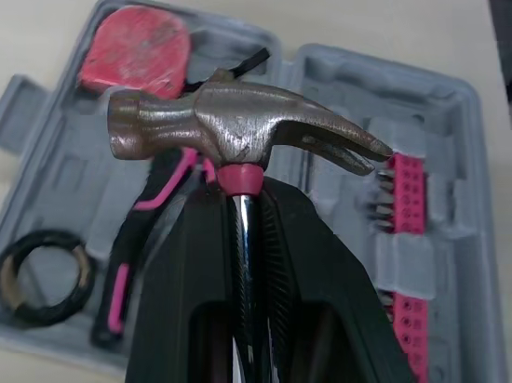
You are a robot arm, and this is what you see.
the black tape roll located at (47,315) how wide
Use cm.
Around 4.4 centimetres across.
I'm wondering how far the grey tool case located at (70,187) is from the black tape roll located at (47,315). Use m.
About 0.063 metres.
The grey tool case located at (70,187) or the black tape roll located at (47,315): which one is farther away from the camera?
The grey tool case is further.
